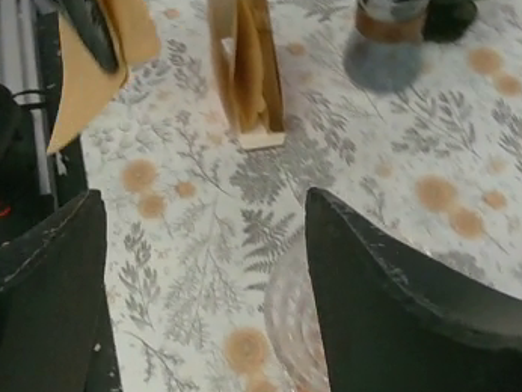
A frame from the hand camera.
How far away from the fingertips is the brown paper coffee filter located at column 91, row 88? Measure in centimetres. Digits only.
9.7
